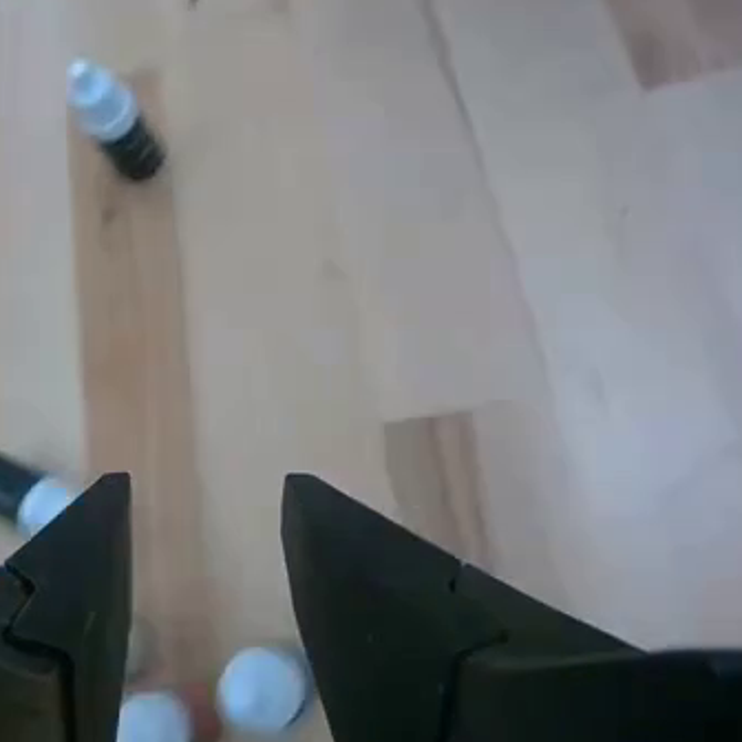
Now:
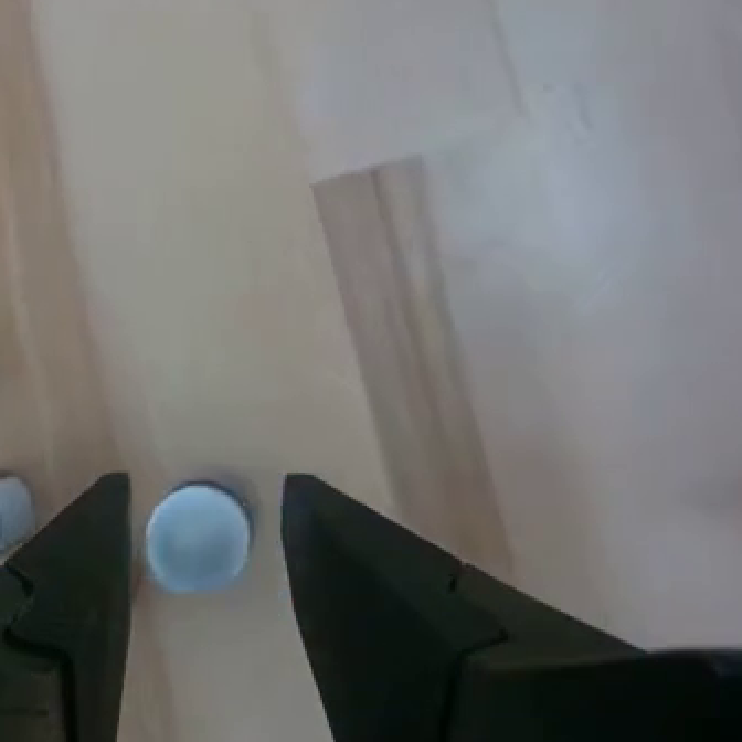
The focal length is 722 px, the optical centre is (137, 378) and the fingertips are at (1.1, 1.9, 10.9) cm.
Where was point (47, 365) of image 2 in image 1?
[166, 540]
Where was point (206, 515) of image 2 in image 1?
[270, 673]
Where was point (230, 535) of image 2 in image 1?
[290, 689]
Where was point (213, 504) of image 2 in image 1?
[280, 665]
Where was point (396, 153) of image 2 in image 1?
[450, 408]
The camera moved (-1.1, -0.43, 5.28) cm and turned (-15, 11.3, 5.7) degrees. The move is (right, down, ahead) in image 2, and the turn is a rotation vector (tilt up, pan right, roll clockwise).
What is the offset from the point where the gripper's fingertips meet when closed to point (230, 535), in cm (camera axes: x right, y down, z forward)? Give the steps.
Match in image 1: (290, 689)
Lens distortion: small
Corrected for the turn = (290, 689) rotated by (15, -11.3, -5.7) degrees = (158, 471)
Disparity in x = 158 - 230 = -72 px
Pixels from centre = 158 - 137 = 21 px
Depth = (focal length * move right - pixels from centre * move ahead) / disparity = (722 * (-1.1) - 21 * 5.28) / (-72) = (-794.2 - 110.88) / (-72) = -905.08 / (-72) = 12.6 cm
Right of the camera = (x - centre x) * depth / focal length = (230 - 137) * 12.6 / 722 = 1.6 cm
Down from the camera = (y - centre y) * depth / focal length = (535 - 378) * 12.6 / 722 = 2.7 cm
From the fingertips = (right, down, depth) - fingertips = (1.6, 2.7, 12.6) - (1.1, 1.9, 10.9) = (0.5, 0.8, 1.7) cm
If I closed now, would that point be between the fingertips? maybe
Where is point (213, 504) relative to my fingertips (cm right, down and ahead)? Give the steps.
Match in image 1: (280, 665)
Lens distortion: small
Corrected for the turn = (280, 665) rotated by (15, -11.3, -5.7) degrees = (147, 451)
Disparity in x = 147 - 213 = -66 px
Pixels from centre = 147 - 137 = 10 px
Depth = (focal length * move right - pixels from centre * move ahead) / disparity = (722 * (-1.1) - 10 * 5.28) / (-66) = (-794.2 - 52.8) / (-66) = -847 / (-66) = 12.8 cm
Right of the camera = (x - centre x) * depth / focal length = (213 - 137) * 12.8 / 722 = 1.3 cm
Down from the camera = (y - centre y) * depth / focal length = (504 - 378) * 12.8 / 722 = 2.2 cm
From the fingertips = (right, down, depth) - fingertips = (1.3, 2.2, 12.8) - (1.1, 1.9, 10.9) = (0.2, 0.3, 1.9) cm
If I closed now, would that point be between the fingertips? no
